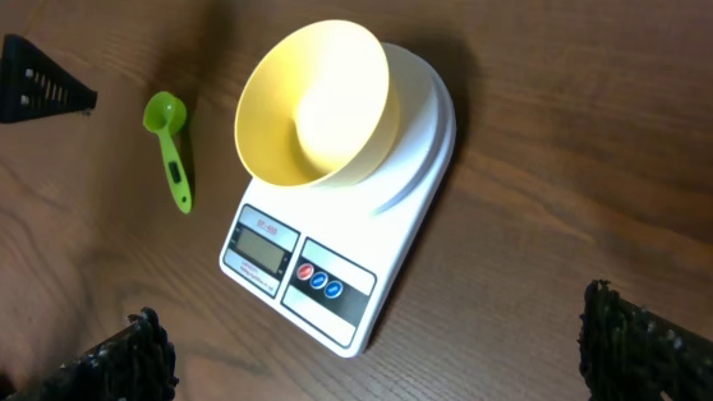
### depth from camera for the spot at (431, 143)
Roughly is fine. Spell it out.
Two hundred seventy-three millimetres

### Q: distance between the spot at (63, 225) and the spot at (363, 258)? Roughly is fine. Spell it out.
Four hundred thirty-five millimetres

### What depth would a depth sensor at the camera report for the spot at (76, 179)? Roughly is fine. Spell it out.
Five hundred thirty-six millimetres

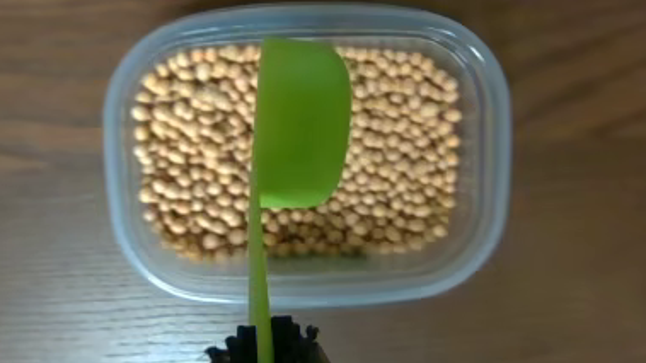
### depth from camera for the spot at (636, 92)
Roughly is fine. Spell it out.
Three hundred seven millimetres

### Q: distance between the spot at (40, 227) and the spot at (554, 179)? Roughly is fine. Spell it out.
Two hundred seventy-eight millimetres

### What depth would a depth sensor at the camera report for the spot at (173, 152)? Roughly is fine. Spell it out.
Two hundred thirty millimetres

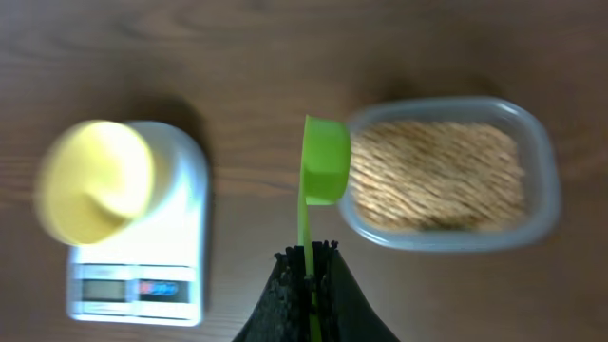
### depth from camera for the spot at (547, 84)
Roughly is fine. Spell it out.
Three hundred fifteen millimetres

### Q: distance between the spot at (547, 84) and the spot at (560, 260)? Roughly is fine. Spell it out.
One hundred seventy-six millimetres

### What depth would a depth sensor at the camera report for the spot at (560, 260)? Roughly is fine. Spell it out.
Two hundred eighty-two millimetres

